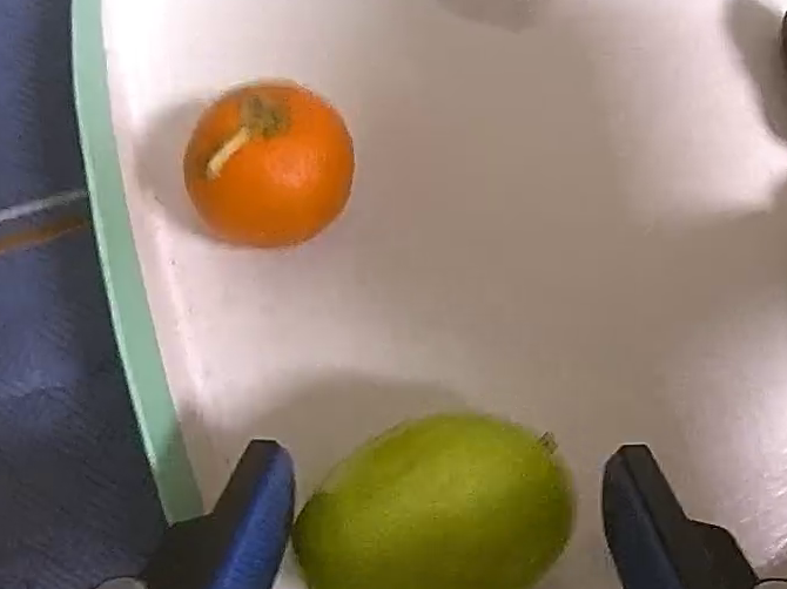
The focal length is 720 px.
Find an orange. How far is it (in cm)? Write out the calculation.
Position in the image: (268, 157)
Opposite edges: (183, 164), (352, 164)
Span in the image = 352 − 183 = 169 px
True span ≈ 3.4 cm
Depth = focal length × true span ÷ span in the image = 720 × 3.4 ÷ 169 = 14.5 cm
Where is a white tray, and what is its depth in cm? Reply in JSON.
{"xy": [582, 231], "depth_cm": 17.3}
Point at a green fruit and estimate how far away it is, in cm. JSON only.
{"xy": [444, 518], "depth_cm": 10.4}
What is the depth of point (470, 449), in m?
0.112
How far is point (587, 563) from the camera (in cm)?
14.6
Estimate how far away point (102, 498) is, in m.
0.135
